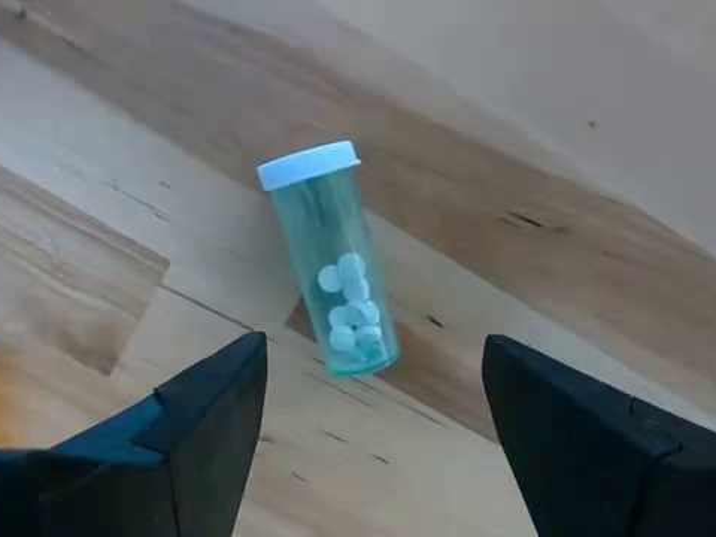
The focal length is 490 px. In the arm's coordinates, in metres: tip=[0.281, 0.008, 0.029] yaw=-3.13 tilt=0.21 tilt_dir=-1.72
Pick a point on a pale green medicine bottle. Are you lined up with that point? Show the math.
Pale green medicine bottle: at (336, 267)
Spot straight below the gripper: (371, 320)
Error right in the image: about -0.011 m
Error up in the image: about 0.016 m
Image right, in the arm's axes = (cos(yaw), sin(yaw)) = (cos(-3.13), sin(-3.13)) = (-1.000, -0.012)
Image up, in the arm's axes = (-sin(yaw), cos(yaw)) = (0.012, -1.000)
Move = error right * image right + error up * image up = -0.011 * (-1.000, -0.012) + 0.016 * (0.012, -1.000) = (0.011, -0.016) m
New position = tip + move = (0.281, 0.008) + (0.011, -0.016) = (0.292, -0.008) m
Length of the move = sqrt(0.011^2 + (-0.016)^2) = 0.019 m
Lined up (within 0.02 m)? 0.019 < 0.02, so yes
